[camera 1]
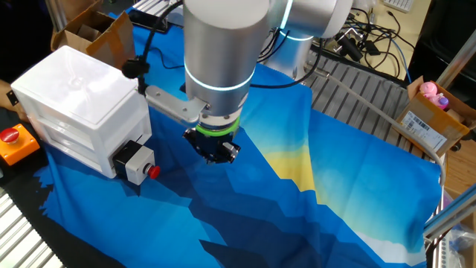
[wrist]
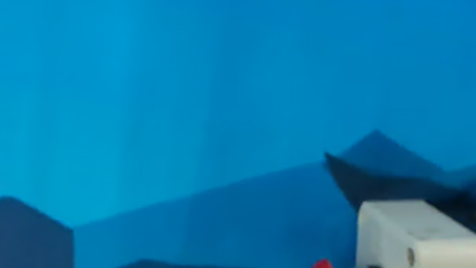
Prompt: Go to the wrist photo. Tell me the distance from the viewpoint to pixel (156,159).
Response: Its depth is about 13.0 inches.

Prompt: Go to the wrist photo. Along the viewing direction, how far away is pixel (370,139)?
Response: 13.6 inches from the camera.

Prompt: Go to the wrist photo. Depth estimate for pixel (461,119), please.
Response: Estimated at 13.8 inches.

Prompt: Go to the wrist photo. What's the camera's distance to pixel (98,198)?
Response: That's 13.0 inches.

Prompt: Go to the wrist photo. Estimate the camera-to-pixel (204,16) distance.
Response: I'd say 12.9 inches.

